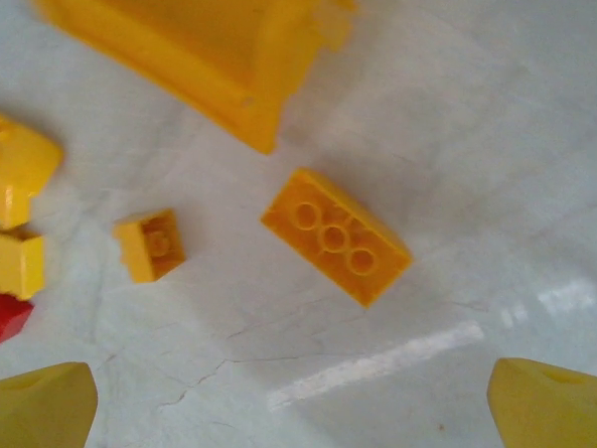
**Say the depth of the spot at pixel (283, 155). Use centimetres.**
19.4 cm

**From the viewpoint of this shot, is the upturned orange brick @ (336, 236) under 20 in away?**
yep

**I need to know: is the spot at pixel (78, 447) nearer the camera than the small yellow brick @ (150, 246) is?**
yep

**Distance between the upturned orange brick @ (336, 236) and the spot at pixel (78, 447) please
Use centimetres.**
12.3 cm

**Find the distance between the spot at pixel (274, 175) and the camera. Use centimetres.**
19.8 cm

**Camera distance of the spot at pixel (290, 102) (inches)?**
7.3 in

